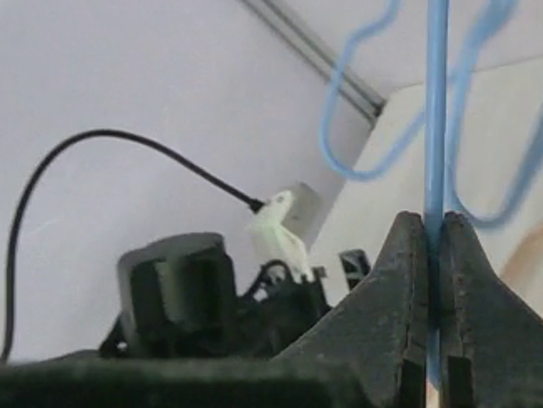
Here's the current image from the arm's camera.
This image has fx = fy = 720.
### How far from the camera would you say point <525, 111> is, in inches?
From the look of it, point <525, 111> is 30.4 inches from the camera.

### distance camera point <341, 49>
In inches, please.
Looking through the camera, point <341, 49> is about 40.3 inches away.

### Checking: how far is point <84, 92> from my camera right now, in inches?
From the lens, point <84, 92> is about 35.5 inches away.

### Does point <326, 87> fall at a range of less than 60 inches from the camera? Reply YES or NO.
YES

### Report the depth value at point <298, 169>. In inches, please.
The depth of point <298, 169> is 41.1 inches.

